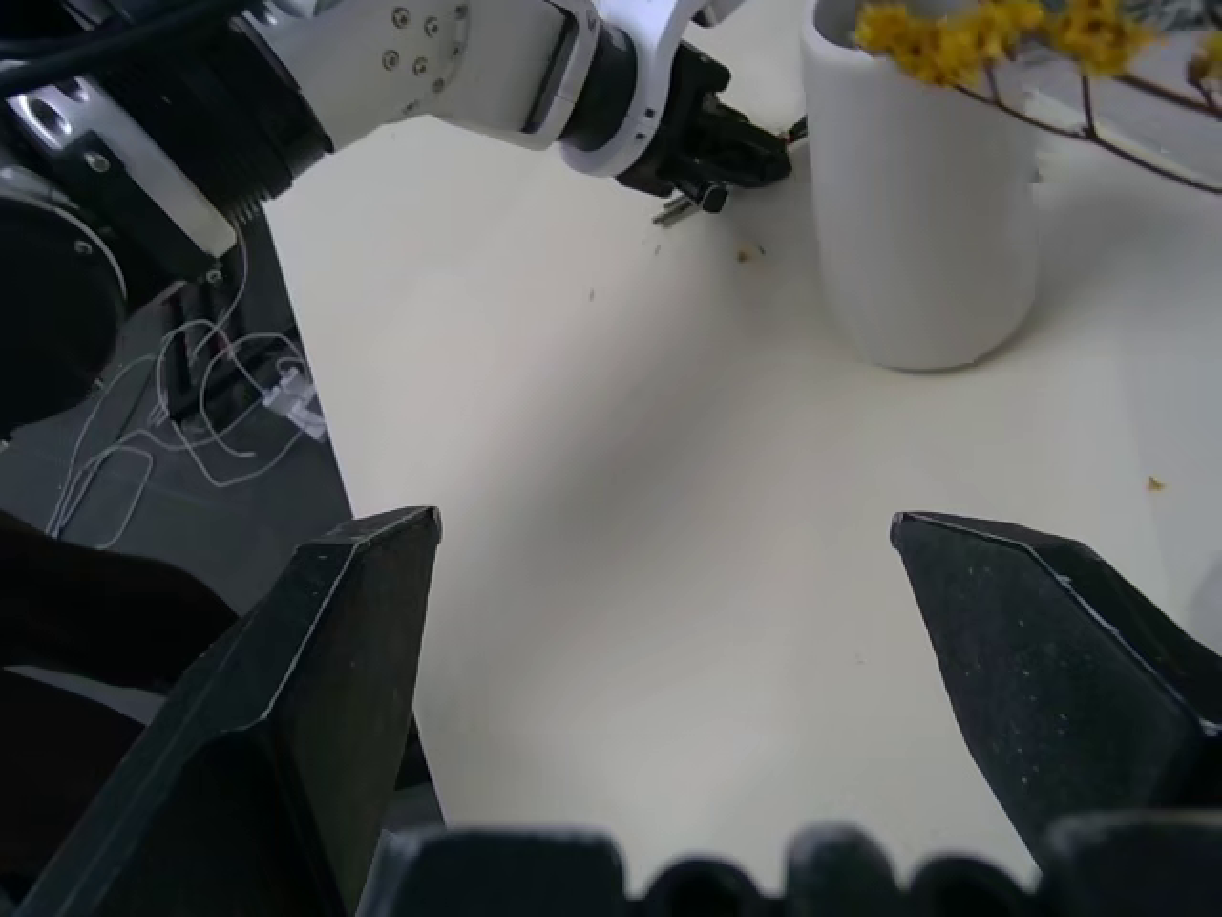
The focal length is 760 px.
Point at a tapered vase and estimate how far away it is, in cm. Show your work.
Pixel: (927, 230)
Edges: (813, 189), (1038, 174)
Apparent size = sqrt((1038 - 813)^2 + (189 - 174)^2) = 225 px
Actual size: about 7.5 cm
Depth = focal length * actual size / apparent size = 760 * 7.5 / 225 = 25.3 cm
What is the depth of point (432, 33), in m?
0.25
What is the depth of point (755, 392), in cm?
33.8
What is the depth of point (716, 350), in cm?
35.7
